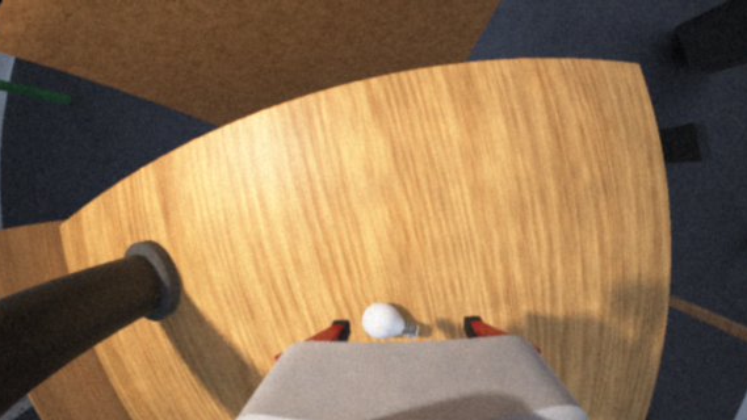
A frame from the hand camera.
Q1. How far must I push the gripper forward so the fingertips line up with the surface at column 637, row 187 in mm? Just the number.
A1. 108

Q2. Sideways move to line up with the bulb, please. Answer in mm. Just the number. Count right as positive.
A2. -15

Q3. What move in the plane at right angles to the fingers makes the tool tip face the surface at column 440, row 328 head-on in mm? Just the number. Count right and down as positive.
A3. [32, 52]

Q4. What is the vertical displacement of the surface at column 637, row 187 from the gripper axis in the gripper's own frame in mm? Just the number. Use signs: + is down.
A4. -89

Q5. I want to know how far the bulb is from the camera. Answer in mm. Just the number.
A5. 226

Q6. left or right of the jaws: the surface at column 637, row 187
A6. right

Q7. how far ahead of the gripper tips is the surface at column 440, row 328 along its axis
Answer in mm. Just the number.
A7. 98

